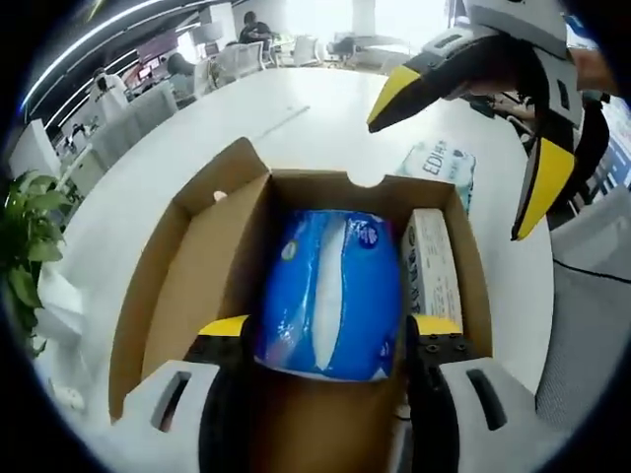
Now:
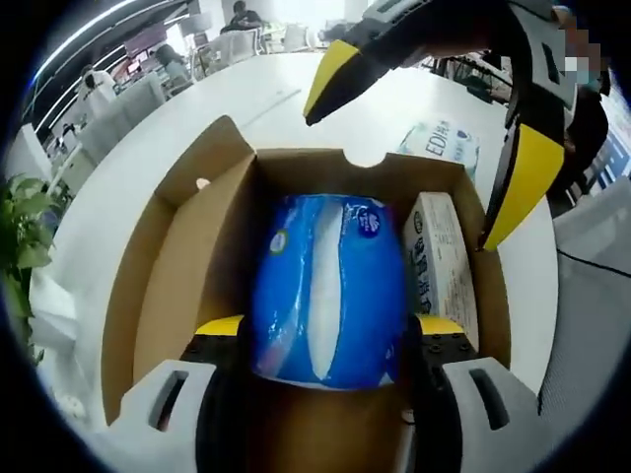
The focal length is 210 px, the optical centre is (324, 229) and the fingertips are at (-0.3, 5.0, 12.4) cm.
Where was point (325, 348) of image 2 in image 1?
[326, 343]
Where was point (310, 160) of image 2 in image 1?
[318, 180]
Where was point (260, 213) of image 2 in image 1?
[272, 224]
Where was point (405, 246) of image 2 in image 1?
[402, 256]
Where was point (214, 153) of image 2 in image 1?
[231, 169]
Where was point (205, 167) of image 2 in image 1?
[222, 180]
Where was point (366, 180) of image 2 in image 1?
[367, 198]
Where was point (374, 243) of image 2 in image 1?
[373, 253]
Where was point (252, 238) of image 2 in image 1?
[265, 247]
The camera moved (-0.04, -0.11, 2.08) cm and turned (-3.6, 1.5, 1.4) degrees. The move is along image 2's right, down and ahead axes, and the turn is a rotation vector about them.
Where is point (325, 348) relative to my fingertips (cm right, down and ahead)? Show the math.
In image 1: (326, 343)
Lens distortion: significant, but it mostly cancels in the depth
Corrected for the turn = (326, 343) rotated by (3.6, -1.5, -1.4) degrees = (323, 326)
Shift in y = 326 − 348 = -22 px
Pixels from centre = 326 − 229 = 97 px
Depth = (focal length × move down − pixels from centre × move ahead) ÷ shift = (210 × (-0.11) − 97 × 2.08) ÷ (-22) = (-23.1 − 201.76) ÷ (-22) = -224.86 ÷ (-22) = 10.2 cm
Right of the camera ≈ 0.0 cm
Down from the camera ≈ 6.6 cm
Offset = (right, down, depth) − fingertips = (0.0, 6.6, 10.2) − (-0.3, 5.0, 12.4) = (0.3, 1.6, -2.2) cm
Between the fingers? maybe
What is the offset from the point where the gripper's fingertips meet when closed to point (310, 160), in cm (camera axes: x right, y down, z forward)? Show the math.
In image 1: (318, 180)
Lens distortion: small
Corrected for the turn = (318, 180) rotated by (3.6, -1.5, -1.4) degrees = (311, 166)
Shift in y = 166 − 160 = 6 px, too small to triangulate
Depth ≈ 13.3 cm
Right of the camera ≈ -1.0 cm
Down from the camera ≈ -4.6 cm
Offset = (right, down, depth) − fingertips = (-1.0, -4.6, 13.3) − (-0.3, 5.0, 12.4) = (-0.7, -9.6, 0.9) cm
Between the fingers? no
